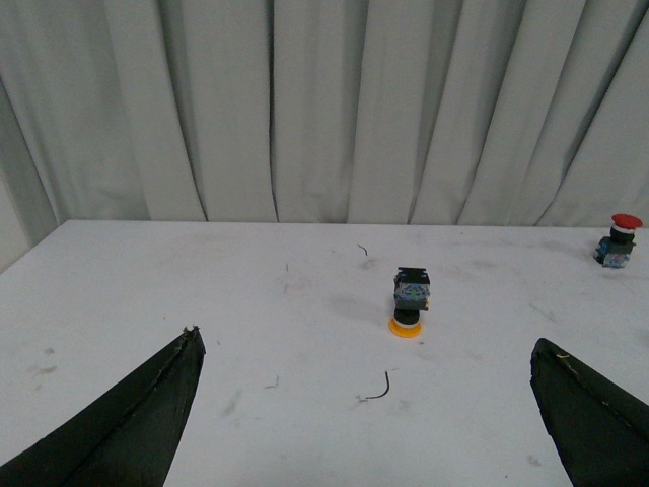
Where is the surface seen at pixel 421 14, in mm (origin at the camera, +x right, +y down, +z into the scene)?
(121, -295, 504)

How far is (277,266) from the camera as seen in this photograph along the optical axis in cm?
58.7

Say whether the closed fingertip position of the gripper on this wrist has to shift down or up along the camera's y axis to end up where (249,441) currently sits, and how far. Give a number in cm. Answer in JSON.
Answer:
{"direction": "down", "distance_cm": 14.6}

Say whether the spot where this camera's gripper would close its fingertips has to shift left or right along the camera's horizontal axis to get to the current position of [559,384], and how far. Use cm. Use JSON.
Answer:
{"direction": "right", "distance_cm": 4.3}

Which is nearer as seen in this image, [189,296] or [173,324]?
[173,324]

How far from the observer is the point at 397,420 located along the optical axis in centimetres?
37.3

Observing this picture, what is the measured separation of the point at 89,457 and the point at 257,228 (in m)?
0.63

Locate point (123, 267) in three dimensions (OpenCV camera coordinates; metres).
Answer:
(-0.288, 0.025, 0.576)

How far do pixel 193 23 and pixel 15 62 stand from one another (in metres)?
0.25

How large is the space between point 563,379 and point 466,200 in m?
0.62

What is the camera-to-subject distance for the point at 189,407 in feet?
0.31

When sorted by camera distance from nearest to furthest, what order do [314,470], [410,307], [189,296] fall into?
[314,470], [410,307], [189,296]

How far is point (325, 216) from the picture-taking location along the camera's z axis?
693 mm

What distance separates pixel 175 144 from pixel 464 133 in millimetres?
430

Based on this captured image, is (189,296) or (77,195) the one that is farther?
(77,195)

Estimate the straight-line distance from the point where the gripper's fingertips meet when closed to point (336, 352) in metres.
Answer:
0.36

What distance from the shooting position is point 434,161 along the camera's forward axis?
620 mm

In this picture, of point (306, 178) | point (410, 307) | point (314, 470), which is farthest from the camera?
point (306, 178)

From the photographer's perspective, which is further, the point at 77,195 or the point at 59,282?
the point at 77,195

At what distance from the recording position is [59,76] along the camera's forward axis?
549 mm

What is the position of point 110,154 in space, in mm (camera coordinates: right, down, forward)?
(-332, -147, 621)

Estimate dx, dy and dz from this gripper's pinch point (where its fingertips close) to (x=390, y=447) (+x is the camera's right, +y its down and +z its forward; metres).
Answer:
(0.049, 0.151, 0.247)

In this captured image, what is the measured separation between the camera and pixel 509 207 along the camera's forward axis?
671 millimetres

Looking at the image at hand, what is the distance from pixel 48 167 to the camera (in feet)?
2.07

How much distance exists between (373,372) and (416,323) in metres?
0.08

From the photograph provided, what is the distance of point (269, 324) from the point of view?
0.48 metres

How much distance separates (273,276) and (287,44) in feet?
1.01
